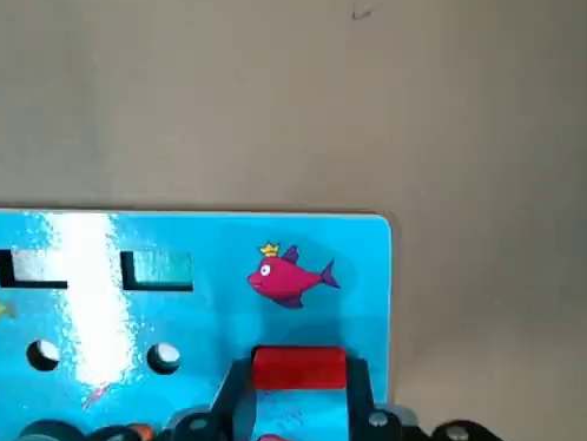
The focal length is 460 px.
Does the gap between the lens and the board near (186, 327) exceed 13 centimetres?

Yep

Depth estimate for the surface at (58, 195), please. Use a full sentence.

Looking through the camera, the surface at (58, 195) is about 16.8 centimetres away.

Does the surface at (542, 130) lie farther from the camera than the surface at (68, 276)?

Nope

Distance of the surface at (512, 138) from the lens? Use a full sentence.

The surface at (512, 138) appears at a camera distance of 14.7 centimetres.

